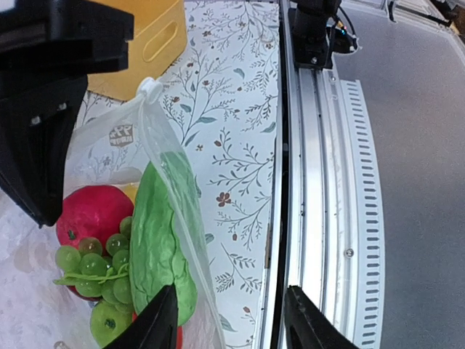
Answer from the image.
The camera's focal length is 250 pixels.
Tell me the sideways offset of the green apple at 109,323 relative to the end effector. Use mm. left by 115
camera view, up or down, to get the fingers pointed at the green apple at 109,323 down
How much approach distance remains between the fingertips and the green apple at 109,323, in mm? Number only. 43
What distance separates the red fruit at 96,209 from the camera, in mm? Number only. 172
